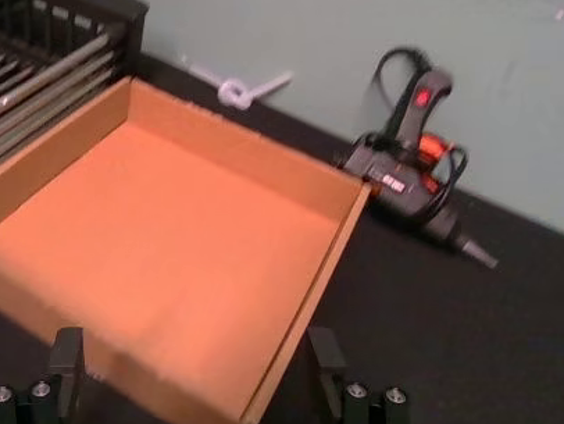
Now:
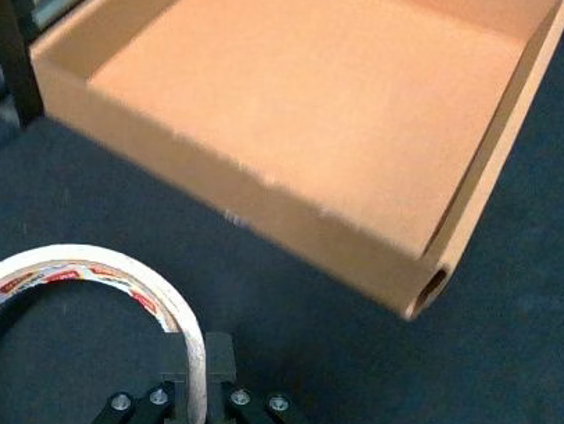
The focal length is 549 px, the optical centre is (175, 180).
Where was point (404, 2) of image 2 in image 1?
[251, 181]
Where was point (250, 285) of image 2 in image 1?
out of view
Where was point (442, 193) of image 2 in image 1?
[265, 352]
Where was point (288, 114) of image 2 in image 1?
[148, 279]
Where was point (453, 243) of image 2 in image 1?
[255, 404]
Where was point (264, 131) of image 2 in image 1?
[127, 293]
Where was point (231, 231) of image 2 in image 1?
[91, 385]
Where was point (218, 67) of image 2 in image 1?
[94, 233]
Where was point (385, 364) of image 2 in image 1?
out of view
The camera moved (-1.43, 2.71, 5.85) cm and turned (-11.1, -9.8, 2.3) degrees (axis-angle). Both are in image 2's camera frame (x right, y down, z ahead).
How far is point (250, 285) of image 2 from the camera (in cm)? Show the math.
Match in image 1: out of view, so can't triangulate
Estimated depth: about 21.9 cm
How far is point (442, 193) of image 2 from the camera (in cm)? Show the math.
Match in image 1: (265, 352)
Lens distortion: small
Without the rotation = (265, 352) rotated by (11.1, 9.8, -2.3) degrees = (364, 240)
Parallax in x = 364 - 442 = -78 px
Pixels from centre = 364 - 175 = 189 px
Depth = (focal length * move right - pixels from centre * move ahead) / parallax = (549 * (-1.43) - 189 * 5.85) / (-78) = (-785.07 - 1105.65) / (-78) = -1890.72 / (-78) = 24.2 cm
